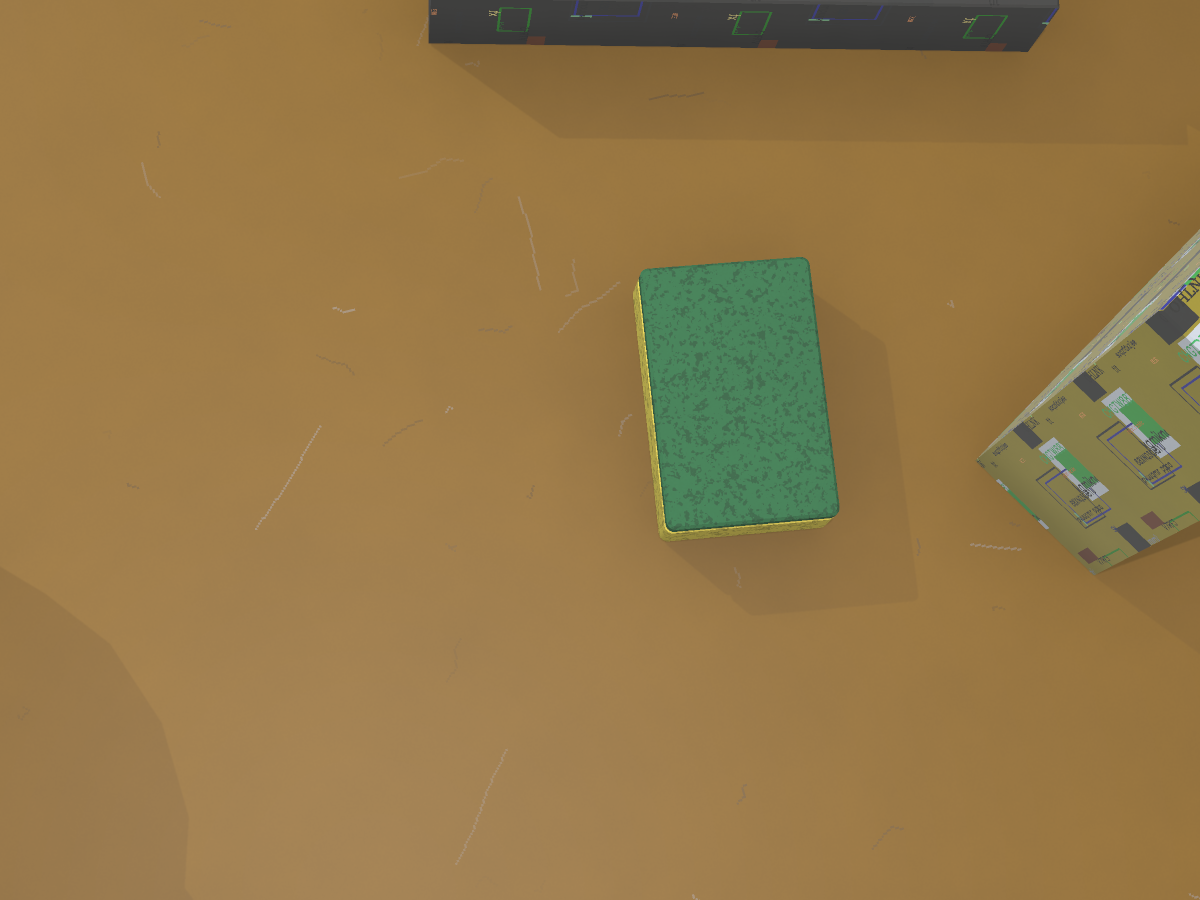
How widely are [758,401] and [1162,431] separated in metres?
0.158

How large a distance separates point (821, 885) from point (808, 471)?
13.9 cm

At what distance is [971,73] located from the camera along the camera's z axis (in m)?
0.880

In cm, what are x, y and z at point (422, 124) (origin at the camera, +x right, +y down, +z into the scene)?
(-6.3, -11.5, 85.8)

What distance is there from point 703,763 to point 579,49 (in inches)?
10.10

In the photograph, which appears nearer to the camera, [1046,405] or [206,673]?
[1046,405]

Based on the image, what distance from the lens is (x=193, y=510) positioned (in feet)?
2.703

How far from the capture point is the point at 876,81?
0.876 m

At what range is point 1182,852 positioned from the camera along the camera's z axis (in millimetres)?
830

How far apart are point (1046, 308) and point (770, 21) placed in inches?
5.55

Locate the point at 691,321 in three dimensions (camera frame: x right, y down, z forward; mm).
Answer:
(31, -43, 825)

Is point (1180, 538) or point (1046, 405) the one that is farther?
point (1180, 538)

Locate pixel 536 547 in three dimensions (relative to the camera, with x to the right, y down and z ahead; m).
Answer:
(-0.022, 0.033, 0.832)

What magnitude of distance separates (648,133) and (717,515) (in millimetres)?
146

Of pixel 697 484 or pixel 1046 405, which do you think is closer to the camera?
pixel 1046 405

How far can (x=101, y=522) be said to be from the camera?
0.820 metres

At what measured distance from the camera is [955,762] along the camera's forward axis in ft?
2.722

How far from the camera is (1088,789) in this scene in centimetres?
83.2

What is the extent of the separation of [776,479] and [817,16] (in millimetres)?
164

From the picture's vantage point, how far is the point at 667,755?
0.822m

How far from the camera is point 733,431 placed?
0.819 metres
